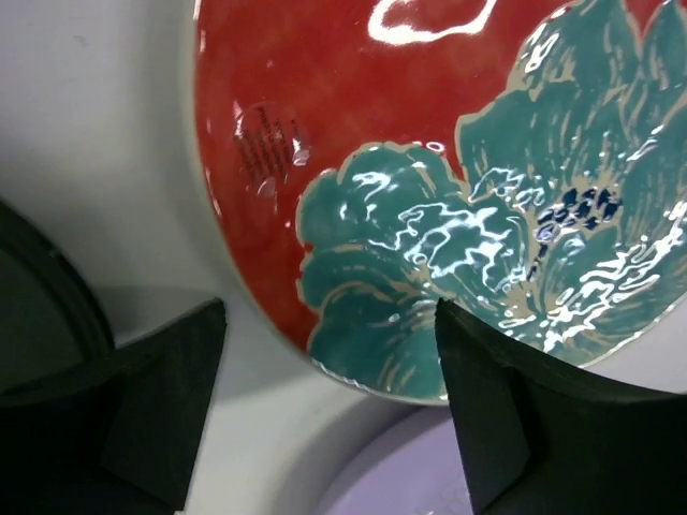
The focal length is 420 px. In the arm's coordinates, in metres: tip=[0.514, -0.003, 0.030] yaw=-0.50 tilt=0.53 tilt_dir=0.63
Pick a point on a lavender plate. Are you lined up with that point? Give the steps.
Lavender plate: pixel (409, 472)
Spot straight below the gripper: (328, 310)
Offset right in the picture ≈ 0.046 m
Offset up in the picture ≈ -0.117 m
Picture right, in the arm's axes = (cos(yaw), sin(yaw)) = (cos(-0.50), sin(-0.50)) = (0.878, -0.479)
Picture up, in the arm's axes = (-sin(yaw), cos(yaw)) = (0.479, 0.878)
Move = offset right × picture right + offset up × picture up = 0.046 × (0.878, -0.479) + (-0.117) × (0.479, 0.878) = (-0.016, -0.125) m
Goal = tip + move = (0.514, -0.003) + (-0.016, -0.125) = (0.498, -0.128) m
Distance to move = √((-0.016)² + (-0.125)²) = 0.126 m
Lined up (within 0.02 m)? 0.126 ≥ 0.02, so no
